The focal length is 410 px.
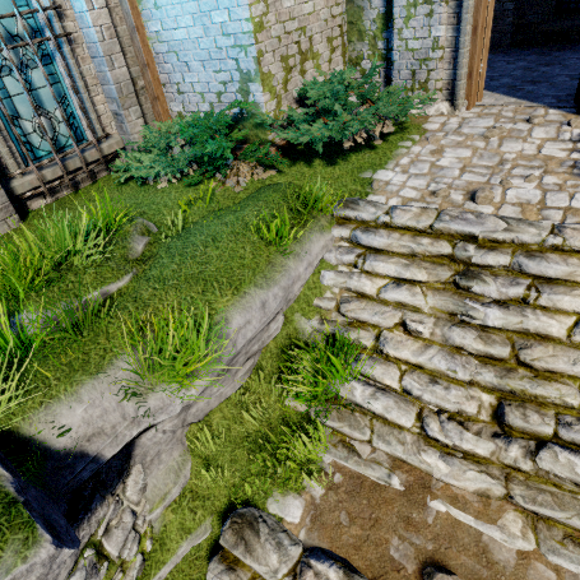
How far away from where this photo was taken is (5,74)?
6.11m

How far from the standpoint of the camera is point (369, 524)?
4763 millimetres

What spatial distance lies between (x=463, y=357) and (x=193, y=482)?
3.74 m

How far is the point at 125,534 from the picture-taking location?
4.75 metres

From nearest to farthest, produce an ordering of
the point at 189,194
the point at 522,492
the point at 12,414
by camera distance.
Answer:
the point at 12,414 → the point at 522,492 → the point at 189,194

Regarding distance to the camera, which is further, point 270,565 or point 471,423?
point 471,423

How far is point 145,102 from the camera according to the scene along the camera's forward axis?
823 centimetres

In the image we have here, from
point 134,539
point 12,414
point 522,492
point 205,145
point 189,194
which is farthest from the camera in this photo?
point 189,194

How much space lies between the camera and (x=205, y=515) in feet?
17.3

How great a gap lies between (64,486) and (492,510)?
169 inches

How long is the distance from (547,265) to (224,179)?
5.06m

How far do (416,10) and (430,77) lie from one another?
1.20 metres

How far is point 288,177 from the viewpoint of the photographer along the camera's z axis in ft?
23.7

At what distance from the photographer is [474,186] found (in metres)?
6.18

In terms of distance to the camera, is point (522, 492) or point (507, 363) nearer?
point (522, 492)

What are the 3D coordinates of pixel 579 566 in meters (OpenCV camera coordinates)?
(2.63, 2.50, 4.20)

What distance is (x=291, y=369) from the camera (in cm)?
571

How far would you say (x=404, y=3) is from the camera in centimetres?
725

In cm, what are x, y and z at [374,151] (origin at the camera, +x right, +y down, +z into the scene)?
(153, -258, 741)

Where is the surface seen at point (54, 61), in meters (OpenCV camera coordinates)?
(-4.20, -4.07, 6.62)

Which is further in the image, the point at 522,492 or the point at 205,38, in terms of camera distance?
the point at 205,38

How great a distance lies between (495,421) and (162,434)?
153 inches

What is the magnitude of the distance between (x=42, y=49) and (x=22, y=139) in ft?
5.25
